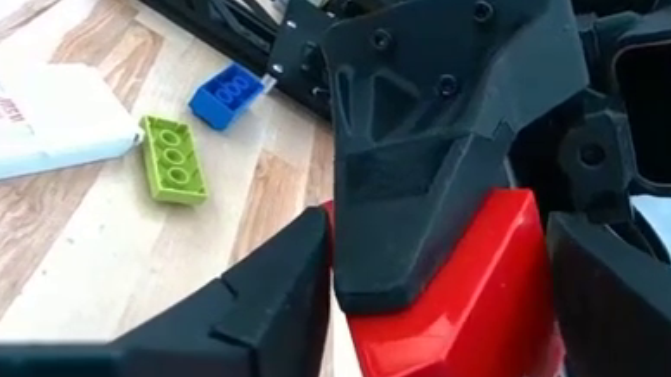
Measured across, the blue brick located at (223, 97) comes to 33 mm.
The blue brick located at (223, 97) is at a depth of 421 mm.
